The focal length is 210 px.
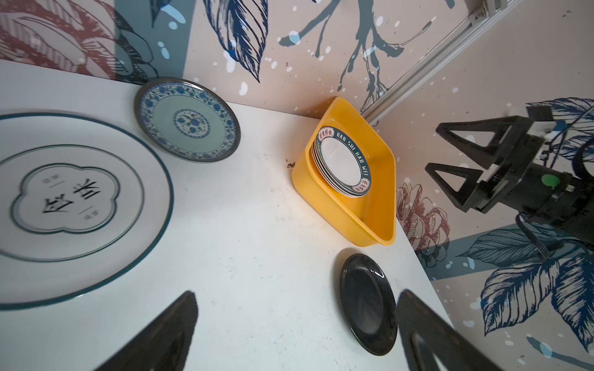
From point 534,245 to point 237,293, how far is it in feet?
2.058

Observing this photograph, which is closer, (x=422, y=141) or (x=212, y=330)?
(x=212, y=330)

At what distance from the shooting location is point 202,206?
28.8cm

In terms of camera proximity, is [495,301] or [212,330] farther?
[495,301]

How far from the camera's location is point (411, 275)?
524mm

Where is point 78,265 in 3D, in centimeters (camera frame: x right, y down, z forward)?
(-19.9, 7.3, 19.1)

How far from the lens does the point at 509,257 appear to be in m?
0.490

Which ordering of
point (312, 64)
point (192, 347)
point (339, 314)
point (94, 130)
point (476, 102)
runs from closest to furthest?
1. point (192, 347)
2. point (94, 130)
3. point (339, 314)
4. point (312, 64)
5. point (476, 102)

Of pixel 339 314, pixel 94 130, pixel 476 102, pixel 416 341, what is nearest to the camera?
pixel 416 341

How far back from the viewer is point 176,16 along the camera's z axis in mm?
283

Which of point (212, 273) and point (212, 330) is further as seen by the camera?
point (212, 273)

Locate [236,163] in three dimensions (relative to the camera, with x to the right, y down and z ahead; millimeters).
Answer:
(-101, -28, 357)

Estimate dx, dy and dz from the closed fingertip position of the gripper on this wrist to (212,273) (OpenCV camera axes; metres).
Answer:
(-0.103, 0.056, 0.164)

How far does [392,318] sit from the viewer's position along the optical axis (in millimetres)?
388

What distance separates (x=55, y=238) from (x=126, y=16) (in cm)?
25.3

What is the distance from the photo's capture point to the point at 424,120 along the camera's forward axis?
0.602m

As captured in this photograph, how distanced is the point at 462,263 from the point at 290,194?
519mm

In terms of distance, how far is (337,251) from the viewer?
40.7cm

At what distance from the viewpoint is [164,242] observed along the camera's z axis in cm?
24.4

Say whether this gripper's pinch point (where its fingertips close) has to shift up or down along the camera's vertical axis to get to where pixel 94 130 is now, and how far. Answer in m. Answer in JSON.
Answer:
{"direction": "up", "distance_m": 0.106}

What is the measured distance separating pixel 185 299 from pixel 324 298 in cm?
29.9

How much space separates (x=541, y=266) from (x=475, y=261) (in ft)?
0.371

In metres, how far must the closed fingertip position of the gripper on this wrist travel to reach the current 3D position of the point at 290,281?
0.241

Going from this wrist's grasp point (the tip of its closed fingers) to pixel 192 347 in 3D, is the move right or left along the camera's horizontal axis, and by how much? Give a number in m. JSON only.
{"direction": "left", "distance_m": 0.106}

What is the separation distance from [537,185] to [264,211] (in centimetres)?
35.1

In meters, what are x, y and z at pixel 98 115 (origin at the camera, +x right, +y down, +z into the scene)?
(-0.248, -0.077, 0.262)

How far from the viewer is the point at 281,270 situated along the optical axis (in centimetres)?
31.8
